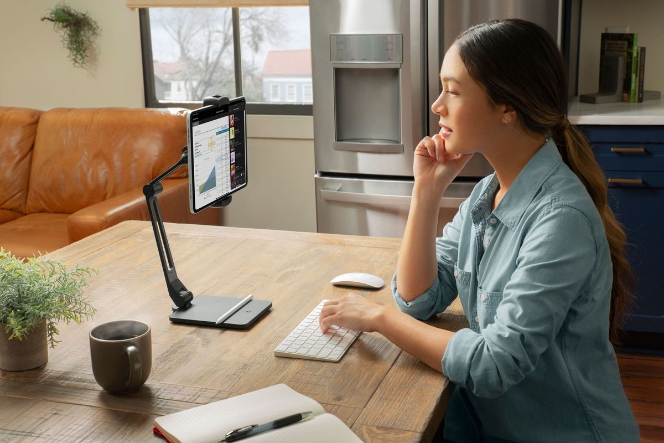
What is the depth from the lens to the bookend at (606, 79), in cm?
321.7
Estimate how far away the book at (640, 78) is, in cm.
314.8
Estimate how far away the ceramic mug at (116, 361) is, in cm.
113.3
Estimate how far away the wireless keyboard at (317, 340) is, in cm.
130.7
